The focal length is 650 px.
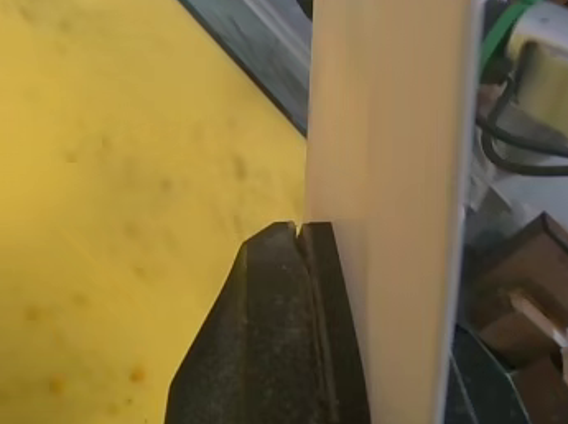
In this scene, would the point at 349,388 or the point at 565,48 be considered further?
the point at 565,48

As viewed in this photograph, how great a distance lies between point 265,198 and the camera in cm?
34.4

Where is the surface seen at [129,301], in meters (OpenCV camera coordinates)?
(-0.054, 0.032, 0.227)

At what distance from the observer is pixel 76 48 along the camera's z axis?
0.313m

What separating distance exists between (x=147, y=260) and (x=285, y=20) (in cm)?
24.4

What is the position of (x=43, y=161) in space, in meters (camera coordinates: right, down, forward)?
(-0.092, -0.019, 0.244)

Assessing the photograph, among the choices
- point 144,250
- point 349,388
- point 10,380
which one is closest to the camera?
point 349,388

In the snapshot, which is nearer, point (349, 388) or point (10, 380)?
point (349, 388)

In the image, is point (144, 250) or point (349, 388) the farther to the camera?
point (144, 250)

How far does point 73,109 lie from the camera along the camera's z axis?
27.9cm

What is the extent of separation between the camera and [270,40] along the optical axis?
0.438 meters

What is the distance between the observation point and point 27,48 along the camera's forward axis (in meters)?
0.284

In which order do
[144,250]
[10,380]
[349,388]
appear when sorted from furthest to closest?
1. [144,250]
2. [10,380]
3. [349,388]

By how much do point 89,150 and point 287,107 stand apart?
0.668 ft

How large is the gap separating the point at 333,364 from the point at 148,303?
0.180 metres

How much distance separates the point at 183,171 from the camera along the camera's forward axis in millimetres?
307

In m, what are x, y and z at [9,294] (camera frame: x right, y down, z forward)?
(-0.084, 0.025, 0.194)

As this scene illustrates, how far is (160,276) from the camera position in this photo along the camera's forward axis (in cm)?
24.7

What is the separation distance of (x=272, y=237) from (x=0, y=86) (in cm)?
21.3

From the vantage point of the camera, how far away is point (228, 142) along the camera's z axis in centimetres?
35.8

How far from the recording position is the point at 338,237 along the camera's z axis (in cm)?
7.6

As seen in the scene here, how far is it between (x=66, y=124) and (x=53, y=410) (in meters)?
0.131
